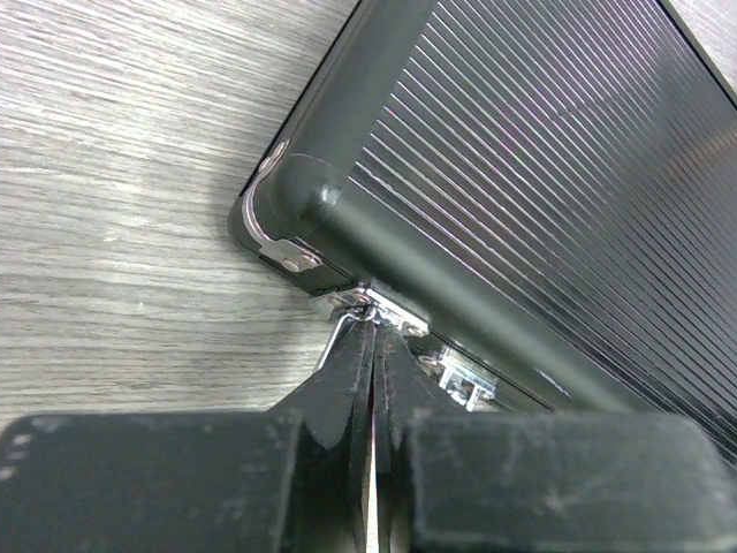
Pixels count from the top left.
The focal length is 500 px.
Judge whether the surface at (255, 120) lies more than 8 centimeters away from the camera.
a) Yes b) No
a
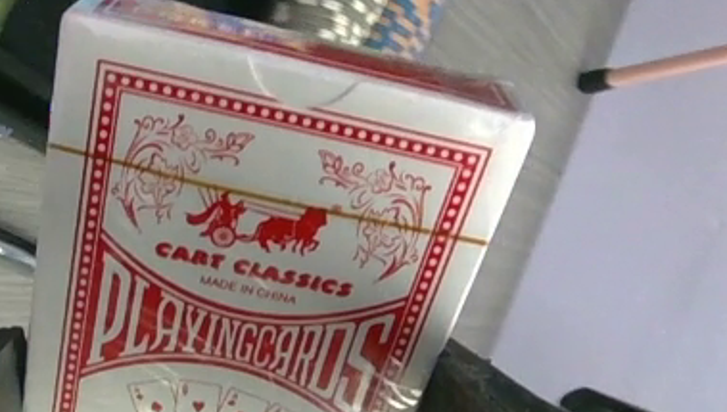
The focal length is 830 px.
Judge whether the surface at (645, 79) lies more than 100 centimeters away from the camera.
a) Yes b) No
b
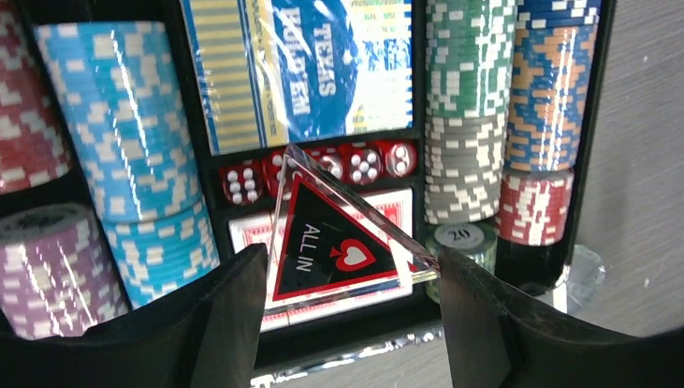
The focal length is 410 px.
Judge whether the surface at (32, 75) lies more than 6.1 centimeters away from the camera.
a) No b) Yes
b
